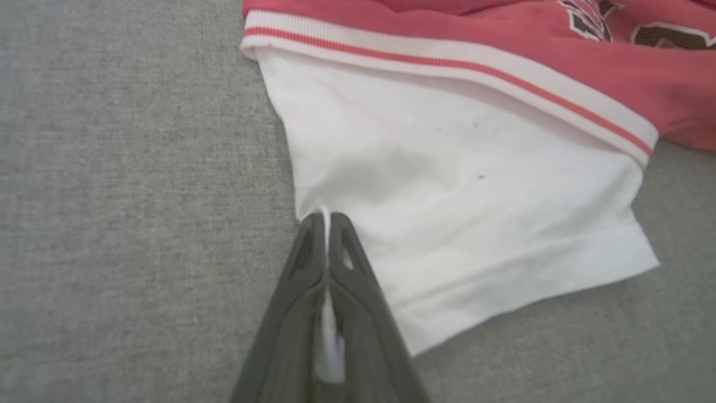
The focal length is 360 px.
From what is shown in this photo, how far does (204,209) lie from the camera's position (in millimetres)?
90

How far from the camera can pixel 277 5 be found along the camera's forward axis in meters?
0.120

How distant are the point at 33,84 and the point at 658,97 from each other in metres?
0.214

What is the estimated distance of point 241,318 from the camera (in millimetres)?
83

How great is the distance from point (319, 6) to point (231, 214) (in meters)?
0.082

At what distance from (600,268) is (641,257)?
18mm

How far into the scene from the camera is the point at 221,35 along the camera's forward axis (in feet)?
0.385

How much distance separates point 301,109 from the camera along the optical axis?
109mm

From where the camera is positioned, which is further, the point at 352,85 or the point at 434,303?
the point at 352,85

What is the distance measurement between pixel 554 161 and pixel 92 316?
142 mm

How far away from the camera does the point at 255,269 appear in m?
0.089

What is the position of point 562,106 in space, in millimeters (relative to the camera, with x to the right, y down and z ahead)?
(72, -34, 130)

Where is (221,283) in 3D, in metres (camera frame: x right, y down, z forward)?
(-0.033, 0.020, 0.084)

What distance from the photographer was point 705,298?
0.147 m

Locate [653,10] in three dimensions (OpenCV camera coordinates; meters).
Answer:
(0.161, -0.105, 0.198)

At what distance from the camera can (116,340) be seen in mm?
72

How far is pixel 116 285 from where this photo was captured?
0.076 m

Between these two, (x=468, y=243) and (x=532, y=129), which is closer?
(x=468, y=243)

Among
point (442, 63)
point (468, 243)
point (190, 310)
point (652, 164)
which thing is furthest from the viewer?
point (652, 164)

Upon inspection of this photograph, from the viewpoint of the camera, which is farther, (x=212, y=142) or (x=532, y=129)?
(x=532, y=129)

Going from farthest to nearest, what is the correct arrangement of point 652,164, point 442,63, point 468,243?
point 652,164 > point 442,63 > point 468,243

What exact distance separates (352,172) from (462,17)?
3.19 inches

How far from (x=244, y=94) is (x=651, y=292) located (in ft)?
0.526
